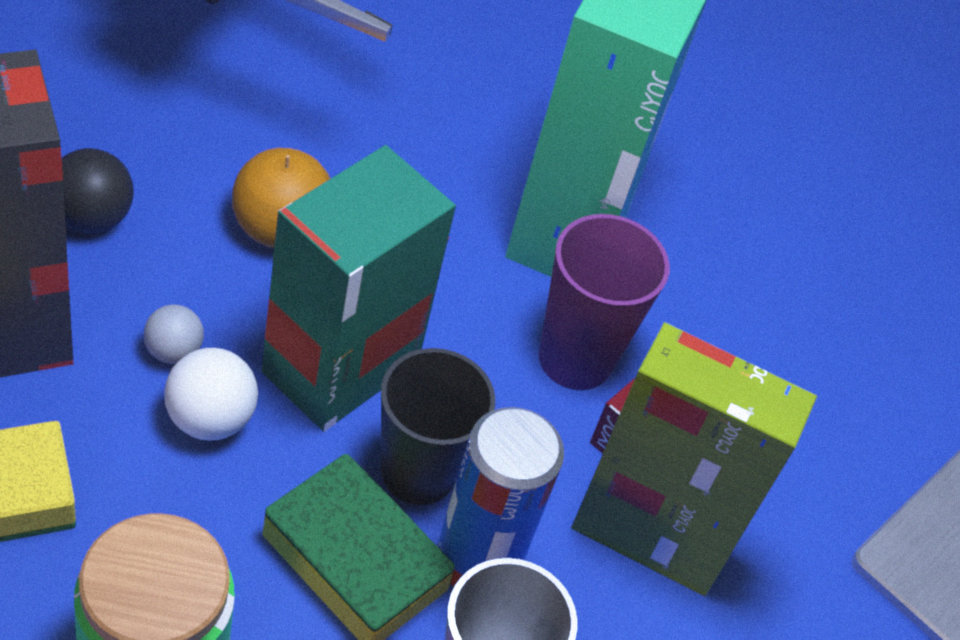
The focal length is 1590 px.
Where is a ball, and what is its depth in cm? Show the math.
Position in the image: (173, 333)
Opposite edges: (147, 348), (197, 317)
Size in the image = √((197 - 147)² + (348 - 317)²) = 59 px
Physical size ≈ 3.7 cm
Depth = focal length × physical size / size in the image = 1590 × 3.7 / 59 = 99.7 cm
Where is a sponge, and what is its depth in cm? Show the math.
Position in the image: (357, 549)
Opposite edges: (299, 485), (417, 613)
Size in the image = √((417 - 299)² + (613 - 485)²) = 174 px
Physical size ≈ 10.4 cm
Depth = focal length × physical size / size in the image = 1590 × 10.4 / 174 = 95.0 cm
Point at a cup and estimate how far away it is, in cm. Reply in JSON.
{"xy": [589, 320], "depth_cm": 99.2}
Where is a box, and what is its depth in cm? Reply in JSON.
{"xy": [353, 283], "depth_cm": 89.4}
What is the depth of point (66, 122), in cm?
113.0
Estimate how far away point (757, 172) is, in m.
1.216
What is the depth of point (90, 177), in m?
1.034
